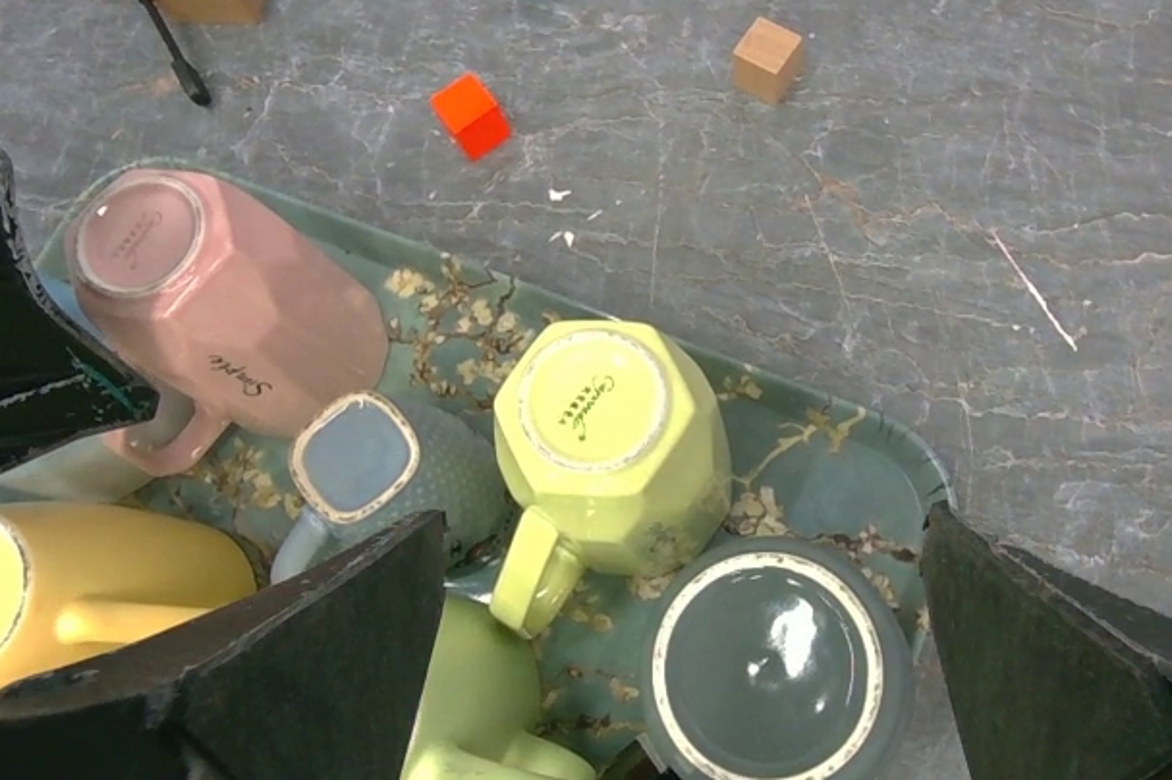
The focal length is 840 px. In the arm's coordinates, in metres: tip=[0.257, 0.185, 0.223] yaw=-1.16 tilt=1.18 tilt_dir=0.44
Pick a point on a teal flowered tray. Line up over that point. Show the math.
Teal flowered tray: at (840, 477)
Going straight down, the gripper lands at: (711, 595)
Gap right in the image ≈ 0.052 m
Gap up in the image ≈ 0.059 m
Image right, in the arm's axes = (cos(yaw), sin(yaw)) = (cos(-1.16), sin(-1.16)) = (0.399, -0.917)
Image up, in the arm's axes = (-sin(yaw), cos(yaw)) = (0.917, 0.399)
Move = gap right × image right + gap up × image up = 0.052 × (0.399, -0.917) + 0.059 × (0.917, 0.399) = (0.075, -0.024) m
Target = tip + move = (0.257, 0.185) + (0.075, -0.024) = (0.332, 0.161) m
Distance to move = √(0.075² + (-0.024)²) = 0.079 m
Lined up to begin with (within 0.02 m)? 0.079 ≥ 0.02, so no
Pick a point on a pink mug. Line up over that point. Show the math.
Pink mug: at (221, 304)
Going straight down, the gripper lands at: (711, 595)
Gap right in the image ≈ -0.171 m
Gap up in the image ≈ 0.101 m
Image right, in the arm's axes = (cos(yaw), sin(yaw)) = (cos(-1.16), sin(-1.16)) = (0.399, -0.917)
Image up, in the arm's axes = (-sin(yaw), cos(yaw)) = (0.917, 0.399)
Move = gap right × image right + gap up × image up = -0.171 × (0.399, -0.917) + 0.101 × (0.917, 0.399) = (0.024, 0.197) m
Target = tip + move = (0.257, 0.185) + (0.024, 0.197) = (0.281, 0.382) m
Distance to move = √(0.024² + 0.197²) = 0.198 m
Lined up to begin with (within 0.02 m)? 0.198 ≥ 0.02, so no
